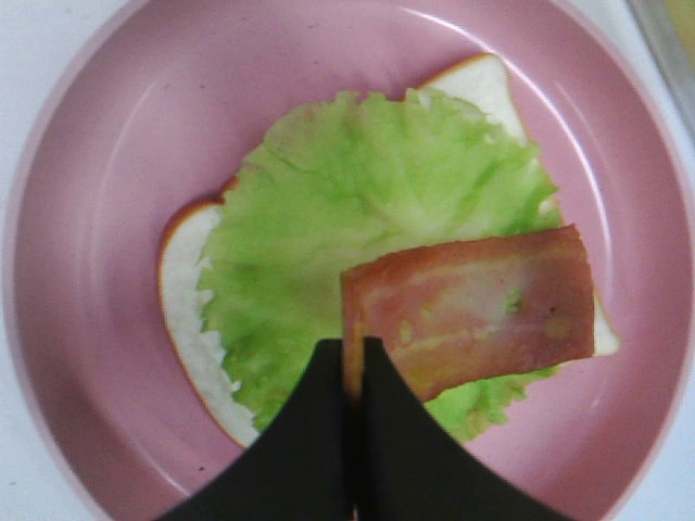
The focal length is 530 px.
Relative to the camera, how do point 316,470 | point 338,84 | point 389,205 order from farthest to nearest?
point 338,84, point 389,205, point 316,470

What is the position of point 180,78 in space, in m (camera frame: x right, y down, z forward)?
(-0.052, -0.050, 0.169)

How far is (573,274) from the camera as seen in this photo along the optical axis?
6.34 inches

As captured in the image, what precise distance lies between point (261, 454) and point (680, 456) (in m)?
0.21

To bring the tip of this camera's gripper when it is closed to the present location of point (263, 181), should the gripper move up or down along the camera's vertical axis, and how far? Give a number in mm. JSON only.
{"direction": "up", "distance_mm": 48}

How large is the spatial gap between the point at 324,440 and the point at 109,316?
0.11 meters

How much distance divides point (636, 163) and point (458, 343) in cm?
9.2

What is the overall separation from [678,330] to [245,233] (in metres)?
0.14

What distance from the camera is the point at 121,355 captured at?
16.7 cm

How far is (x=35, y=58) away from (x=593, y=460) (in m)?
0.23

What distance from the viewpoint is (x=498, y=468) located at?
187 mm

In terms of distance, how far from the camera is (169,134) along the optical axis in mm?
171

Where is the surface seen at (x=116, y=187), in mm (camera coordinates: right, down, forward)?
(-71, -15, 167)

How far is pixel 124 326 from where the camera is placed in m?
0.17

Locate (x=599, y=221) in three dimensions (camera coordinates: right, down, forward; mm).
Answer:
(90, -5, 192)

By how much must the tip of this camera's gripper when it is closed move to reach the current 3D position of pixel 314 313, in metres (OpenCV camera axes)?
(-0.009, -0.009, 0.035)

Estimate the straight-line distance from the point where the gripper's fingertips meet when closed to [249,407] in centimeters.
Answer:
4.9

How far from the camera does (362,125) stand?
158 mm

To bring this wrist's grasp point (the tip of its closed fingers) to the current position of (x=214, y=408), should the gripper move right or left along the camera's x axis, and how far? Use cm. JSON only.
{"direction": "left", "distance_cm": 3.8}

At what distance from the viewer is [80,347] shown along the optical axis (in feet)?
0.52

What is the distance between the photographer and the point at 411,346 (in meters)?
0.14

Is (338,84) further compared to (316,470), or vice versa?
(338,84)

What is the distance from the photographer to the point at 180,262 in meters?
0.15

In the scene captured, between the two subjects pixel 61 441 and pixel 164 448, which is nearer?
pixel 61 441

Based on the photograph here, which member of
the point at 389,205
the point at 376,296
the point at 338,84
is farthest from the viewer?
the point at 338,84

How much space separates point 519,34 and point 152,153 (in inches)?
4.86
